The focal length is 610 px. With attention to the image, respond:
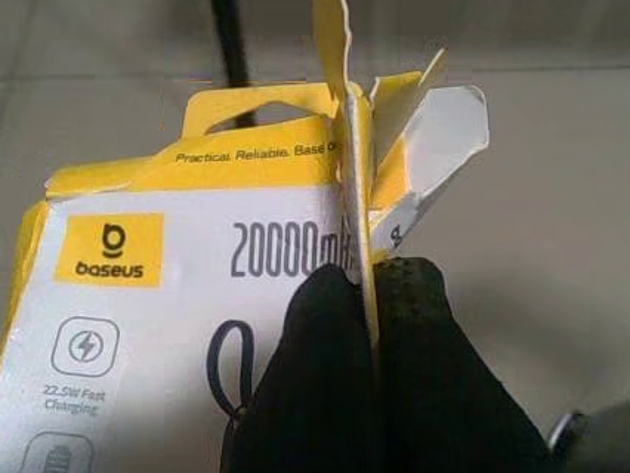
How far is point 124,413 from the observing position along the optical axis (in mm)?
117

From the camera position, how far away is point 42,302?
0.418 feet

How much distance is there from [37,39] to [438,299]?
974 millimetres

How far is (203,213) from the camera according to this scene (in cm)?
13.5

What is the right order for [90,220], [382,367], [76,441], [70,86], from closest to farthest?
1. [382,367]
2. [76,441]
3. [90,220]
4. [70,86]

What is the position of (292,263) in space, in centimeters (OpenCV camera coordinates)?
(-0.5, 0.6, 12.7)

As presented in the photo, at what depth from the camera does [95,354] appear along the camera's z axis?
12.2 cm

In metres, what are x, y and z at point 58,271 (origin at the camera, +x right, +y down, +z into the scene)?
(-0.056, 0.008, 0.130)

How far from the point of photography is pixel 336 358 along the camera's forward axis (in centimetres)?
6.8

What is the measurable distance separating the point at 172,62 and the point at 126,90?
79 millimetres

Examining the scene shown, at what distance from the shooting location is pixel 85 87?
86.0 centimetres

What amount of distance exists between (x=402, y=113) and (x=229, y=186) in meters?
0.043

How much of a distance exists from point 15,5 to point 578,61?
866mm

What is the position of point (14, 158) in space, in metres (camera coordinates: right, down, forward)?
(-0.411, -0.105, 0.812)

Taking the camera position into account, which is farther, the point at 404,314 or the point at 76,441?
the point at 76,441

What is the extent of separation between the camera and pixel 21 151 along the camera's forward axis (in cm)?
81.8

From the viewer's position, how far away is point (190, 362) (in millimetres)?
122

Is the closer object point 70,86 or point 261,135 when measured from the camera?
point 261,135

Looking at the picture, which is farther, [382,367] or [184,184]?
[184,184]

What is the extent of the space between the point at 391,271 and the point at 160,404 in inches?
2.23

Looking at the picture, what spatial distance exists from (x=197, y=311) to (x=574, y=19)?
3.203 ft

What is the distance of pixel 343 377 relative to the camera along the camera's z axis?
0.066 meters

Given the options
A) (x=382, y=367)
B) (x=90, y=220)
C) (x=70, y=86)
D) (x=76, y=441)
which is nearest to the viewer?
(x=382, y=367)
